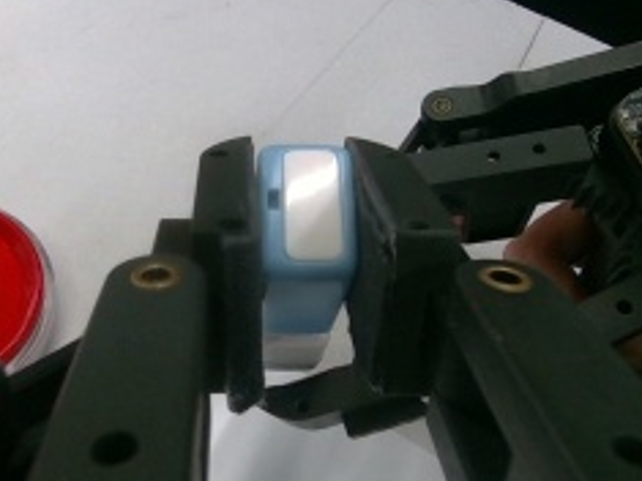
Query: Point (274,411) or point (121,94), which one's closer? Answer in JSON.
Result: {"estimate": "point (274,411)"}
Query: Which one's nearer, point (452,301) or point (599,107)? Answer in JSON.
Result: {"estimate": "point (452,301)"}
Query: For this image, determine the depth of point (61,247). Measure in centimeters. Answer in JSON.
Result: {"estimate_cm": 21}
